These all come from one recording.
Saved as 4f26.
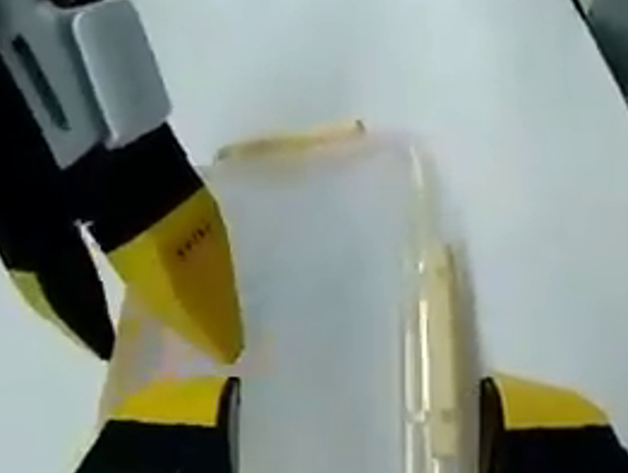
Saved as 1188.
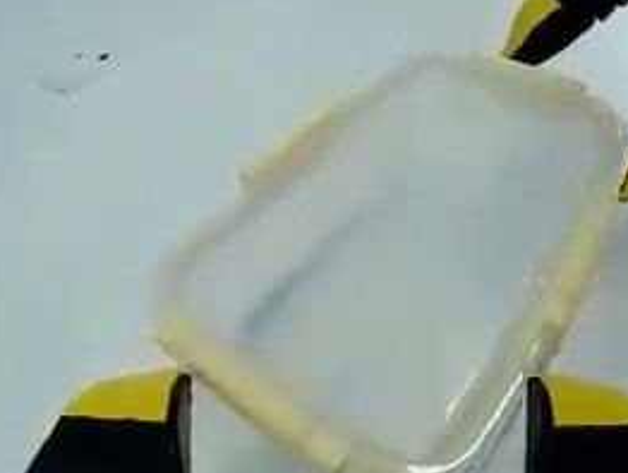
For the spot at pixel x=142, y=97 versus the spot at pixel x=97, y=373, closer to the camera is the spot at pixel x=97, y=373.
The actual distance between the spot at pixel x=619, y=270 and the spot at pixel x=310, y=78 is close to 0.238 m.
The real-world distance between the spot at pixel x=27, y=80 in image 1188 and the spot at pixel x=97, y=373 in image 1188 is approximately 0.321 m.
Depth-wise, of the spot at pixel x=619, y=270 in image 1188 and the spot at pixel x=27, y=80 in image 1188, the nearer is the spot at pixel x=619, y=270 in image 1188.
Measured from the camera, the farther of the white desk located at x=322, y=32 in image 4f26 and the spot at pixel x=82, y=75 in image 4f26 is the white desk located at x=322, y=32 in image 4f26.
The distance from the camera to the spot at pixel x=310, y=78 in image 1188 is 0.343 m.
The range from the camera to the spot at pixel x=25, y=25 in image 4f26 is 0.090 m.
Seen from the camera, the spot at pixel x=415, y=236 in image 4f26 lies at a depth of 0.230 m.
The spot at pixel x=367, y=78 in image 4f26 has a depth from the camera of 0.303 m.
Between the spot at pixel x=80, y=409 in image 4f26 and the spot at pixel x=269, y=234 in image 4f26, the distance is 0.148 m.
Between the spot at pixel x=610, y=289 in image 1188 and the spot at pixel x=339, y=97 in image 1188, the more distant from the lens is the spot at pixel x=339, y=97 in image 1188.
